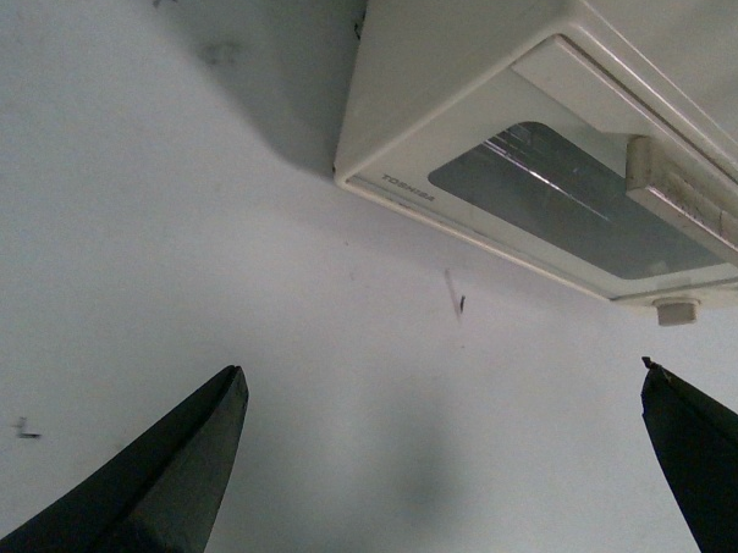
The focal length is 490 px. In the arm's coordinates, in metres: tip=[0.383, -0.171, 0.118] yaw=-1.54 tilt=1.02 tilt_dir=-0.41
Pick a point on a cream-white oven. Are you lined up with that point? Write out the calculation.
Cream-white oven: pixel (571, 119)
Where the gripper would land if lowered vertically: (180, 414)
Gap right in the picture ~ 0.097 m
Gap up in the picture ~ 0.120 m
Picture right, in the arm's axes = (cos(yaw), sin(yaw)) = (cos(-1.54), sin(-1.54)) = (0.031, -1.000)
Picture up, in the arm's axes = (-sin(yaw), cos(yaw)) = (1.000, 0.031)
Move = gap right * picture right + gap up * picture up = 0.097 * (0.031, -1.000) + 0.120 * (1.000, 0.031) = (0.123, -0.093) m
Goal = tip + move = (0.383, -0.171) + (0.123, -0.093) = (0.506, -0.264) m
Length of the move = sqrt(0.123**2 + (-0.093)**2) = 0.154 m
Lined up (within 0.02 m)? 0.154 >= 0.02, so no
